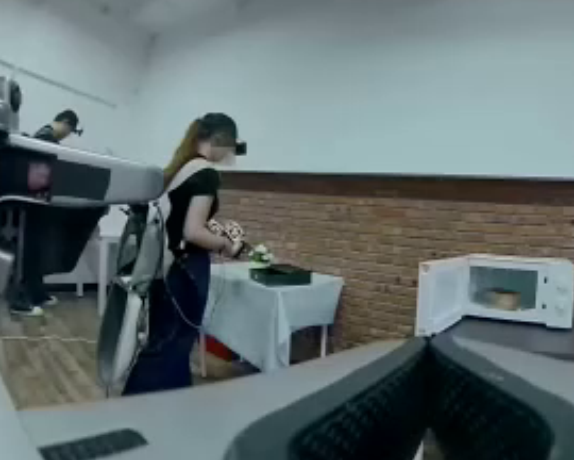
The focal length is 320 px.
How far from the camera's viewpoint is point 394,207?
6.065 ft

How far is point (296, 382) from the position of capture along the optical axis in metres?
0.09

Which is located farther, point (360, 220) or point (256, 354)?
point (360, 220)

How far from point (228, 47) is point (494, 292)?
290.0 cm

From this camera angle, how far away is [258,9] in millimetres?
2621

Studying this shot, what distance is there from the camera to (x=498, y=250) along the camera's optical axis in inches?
56.94

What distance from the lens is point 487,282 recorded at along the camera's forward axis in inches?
46.91

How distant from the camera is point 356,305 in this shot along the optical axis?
200.6 cm

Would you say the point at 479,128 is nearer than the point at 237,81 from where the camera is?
Yes

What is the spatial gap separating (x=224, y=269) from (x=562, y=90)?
2100 mm

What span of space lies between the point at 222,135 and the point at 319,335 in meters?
1.27

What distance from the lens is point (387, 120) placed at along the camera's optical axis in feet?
5.76

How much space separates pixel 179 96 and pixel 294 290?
8.077 feet

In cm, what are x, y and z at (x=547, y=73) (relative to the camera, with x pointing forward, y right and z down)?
(114.0, 127.9, -81.1)

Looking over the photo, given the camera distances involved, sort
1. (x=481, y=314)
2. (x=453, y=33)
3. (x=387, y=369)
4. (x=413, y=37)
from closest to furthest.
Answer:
(x=387, y=369)
(x=481, y=314)
(x=453, y=33)
(x=413, y=37)

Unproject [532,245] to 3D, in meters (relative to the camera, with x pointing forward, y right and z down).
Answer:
(1.324, 1.222, 0.128)

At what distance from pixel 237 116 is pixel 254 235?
94.1 centimetres

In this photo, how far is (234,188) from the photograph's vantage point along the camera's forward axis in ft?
9.04

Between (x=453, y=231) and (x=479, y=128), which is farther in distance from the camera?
(x=453, y=231)

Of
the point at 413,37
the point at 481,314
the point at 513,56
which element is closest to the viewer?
the point at 481,314

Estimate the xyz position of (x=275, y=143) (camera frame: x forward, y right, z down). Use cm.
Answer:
(232.5, -10.1, -59.8)

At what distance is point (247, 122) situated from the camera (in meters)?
2.53

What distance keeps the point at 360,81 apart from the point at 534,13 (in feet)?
3.84
